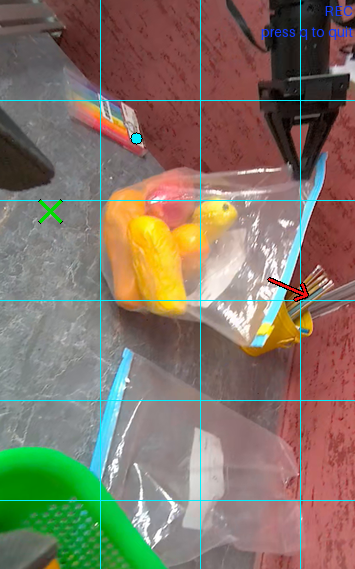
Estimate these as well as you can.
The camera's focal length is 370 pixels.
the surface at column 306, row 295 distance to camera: 26.1 inches
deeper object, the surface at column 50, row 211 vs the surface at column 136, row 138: The surface at column 136, row 138
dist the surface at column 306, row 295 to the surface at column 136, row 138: 16.0 inches
